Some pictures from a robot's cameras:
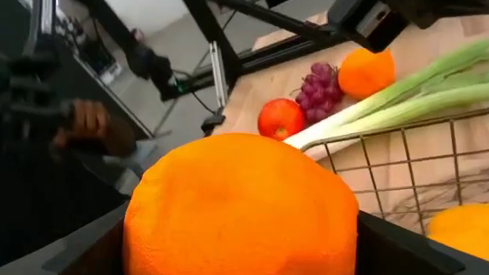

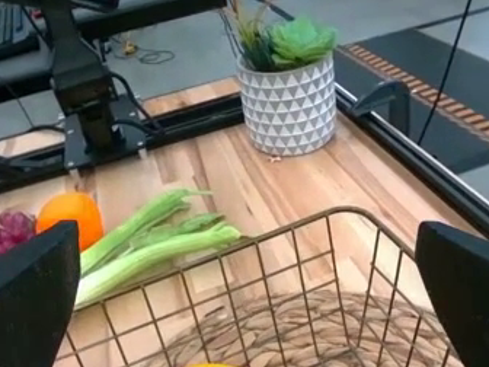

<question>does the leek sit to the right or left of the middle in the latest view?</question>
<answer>Left</answer>
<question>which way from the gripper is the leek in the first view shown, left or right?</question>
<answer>Right</answer>
